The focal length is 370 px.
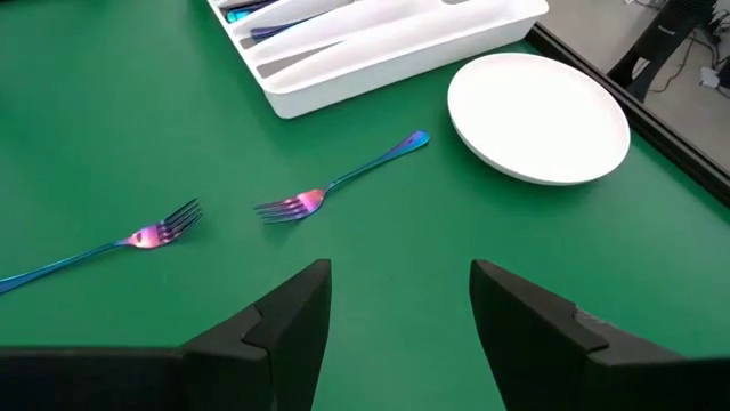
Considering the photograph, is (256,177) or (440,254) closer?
(440,254)

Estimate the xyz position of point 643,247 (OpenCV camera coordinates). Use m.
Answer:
(0.258, 0.037, 0.341)

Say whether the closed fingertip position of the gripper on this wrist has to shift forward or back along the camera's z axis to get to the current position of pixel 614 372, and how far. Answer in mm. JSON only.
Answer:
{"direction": "back", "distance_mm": 57}

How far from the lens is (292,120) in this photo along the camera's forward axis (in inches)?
15.93

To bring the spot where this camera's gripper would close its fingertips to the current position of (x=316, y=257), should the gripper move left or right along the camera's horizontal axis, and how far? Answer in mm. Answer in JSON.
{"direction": "left", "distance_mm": 54}

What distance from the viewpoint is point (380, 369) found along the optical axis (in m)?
0.274

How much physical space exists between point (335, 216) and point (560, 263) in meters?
0.206

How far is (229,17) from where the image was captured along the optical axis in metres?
0.471

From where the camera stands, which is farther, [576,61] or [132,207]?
[576,61]

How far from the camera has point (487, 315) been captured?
0.093 meters

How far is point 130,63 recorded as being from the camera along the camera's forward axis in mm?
440

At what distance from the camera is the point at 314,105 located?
400 millimetres

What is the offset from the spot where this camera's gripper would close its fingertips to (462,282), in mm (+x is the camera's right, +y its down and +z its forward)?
(70, 45, 205)

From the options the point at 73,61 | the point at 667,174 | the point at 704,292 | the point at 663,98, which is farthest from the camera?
the point at 663,98

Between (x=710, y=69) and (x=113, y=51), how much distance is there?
100.55 inches

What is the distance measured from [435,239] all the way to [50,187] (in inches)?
14.17

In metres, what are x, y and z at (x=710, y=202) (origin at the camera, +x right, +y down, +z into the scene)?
(0.352, -0.005, 0.376)

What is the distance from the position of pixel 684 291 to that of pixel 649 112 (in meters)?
0.215

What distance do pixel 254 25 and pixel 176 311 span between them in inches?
14.17

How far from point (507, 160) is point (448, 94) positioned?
94 mm

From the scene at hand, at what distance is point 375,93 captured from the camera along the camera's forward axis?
1.429 feet

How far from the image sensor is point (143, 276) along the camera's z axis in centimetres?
30.1

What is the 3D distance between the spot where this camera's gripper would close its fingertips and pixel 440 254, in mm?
226

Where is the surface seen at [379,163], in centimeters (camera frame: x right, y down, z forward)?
(1.2, -4.5, 37.8)

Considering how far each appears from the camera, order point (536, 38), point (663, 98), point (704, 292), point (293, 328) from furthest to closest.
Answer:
point (663, 98)
point (536, 38)
point (704, 292)
point (293, 328)

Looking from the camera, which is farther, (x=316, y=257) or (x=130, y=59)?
(x=130, y=59)

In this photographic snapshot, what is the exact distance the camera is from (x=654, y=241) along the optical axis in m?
0.346
